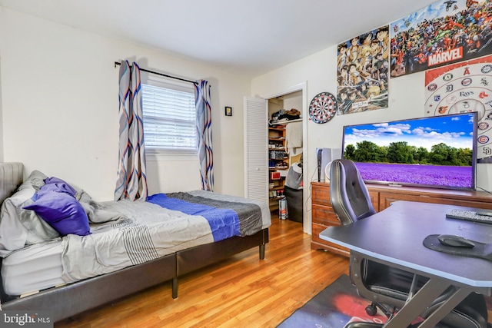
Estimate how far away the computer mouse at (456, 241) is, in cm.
85.1
